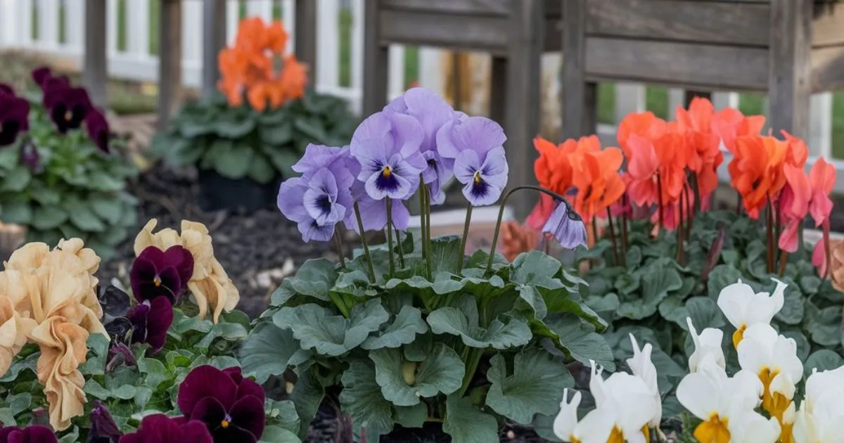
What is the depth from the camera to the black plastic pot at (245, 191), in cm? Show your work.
Opposite edges: (197, 182), (278, 190)
Physical size across the view: about 37.2 cm
Apparent size = sqrt((278 - 197)^2 + (190 - 182)^2) = 81 px
Focal length: about 1340 px
Depth = focal length * physical size / apparent size = 1340 * 37.2 / 81 = 615.4 cm
